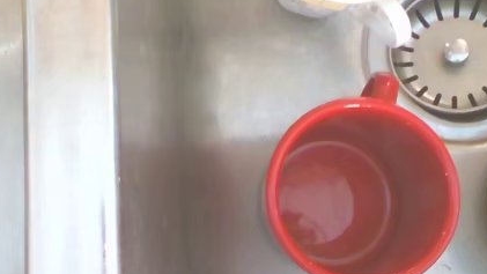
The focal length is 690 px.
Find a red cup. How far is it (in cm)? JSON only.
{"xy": [364, 192], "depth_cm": 42.8}
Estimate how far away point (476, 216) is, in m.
0.431
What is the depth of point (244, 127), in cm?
43.3
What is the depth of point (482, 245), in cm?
43.0
